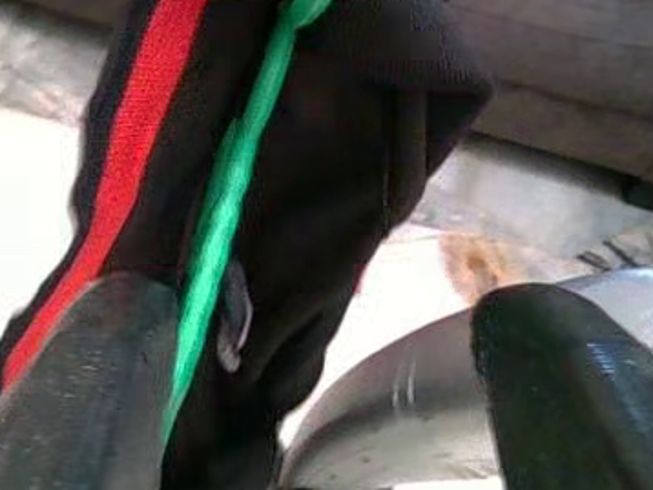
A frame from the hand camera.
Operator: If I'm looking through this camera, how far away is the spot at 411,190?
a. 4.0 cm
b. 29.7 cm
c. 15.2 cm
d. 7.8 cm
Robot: c
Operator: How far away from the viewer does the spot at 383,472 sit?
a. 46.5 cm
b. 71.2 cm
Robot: a
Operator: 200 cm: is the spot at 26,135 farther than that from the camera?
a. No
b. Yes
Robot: a
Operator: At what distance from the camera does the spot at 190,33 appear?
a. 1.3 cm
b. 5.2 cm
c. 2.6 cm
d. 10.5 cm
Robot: d
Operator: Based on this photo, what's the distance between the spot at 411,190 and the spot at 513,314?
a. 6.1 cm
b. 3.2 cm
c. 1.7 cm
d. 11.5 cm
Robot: a
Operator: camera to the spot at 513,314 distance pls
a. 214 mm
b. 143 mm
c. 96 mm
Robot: c
